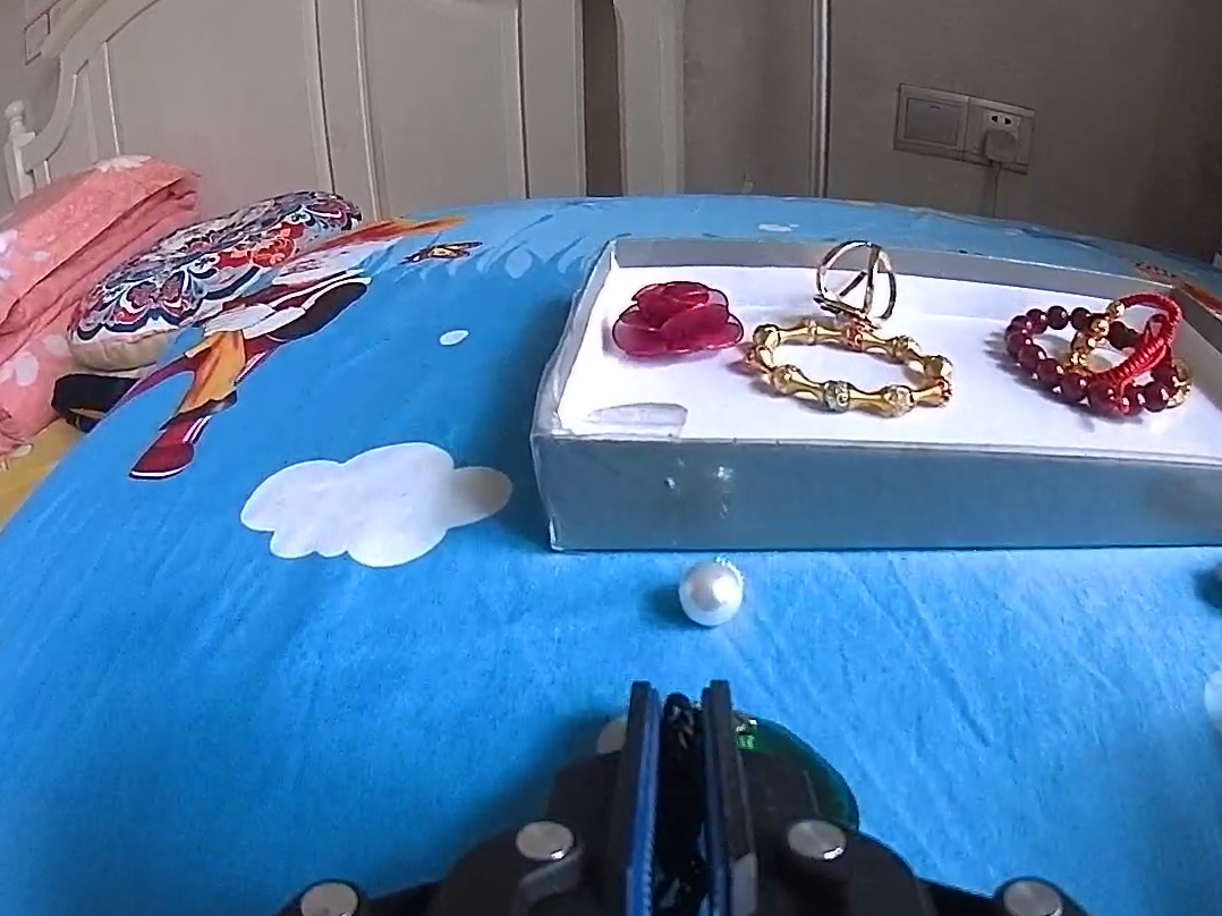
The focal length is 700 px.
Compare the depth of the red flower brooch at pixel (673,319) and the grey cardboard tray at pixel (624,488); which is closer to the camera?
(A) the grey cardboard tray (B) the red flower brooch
A
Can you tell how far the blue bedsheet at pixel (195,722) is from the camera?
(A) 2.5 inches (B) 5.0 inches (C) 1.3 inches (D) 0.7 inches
B
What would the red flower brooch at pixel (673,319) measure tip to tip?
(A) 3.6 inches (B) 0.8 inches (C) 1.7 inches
C
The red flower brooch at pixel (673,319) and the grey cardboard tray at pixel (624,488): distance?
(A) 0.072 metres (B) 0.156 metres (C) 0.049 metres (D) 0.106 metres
D
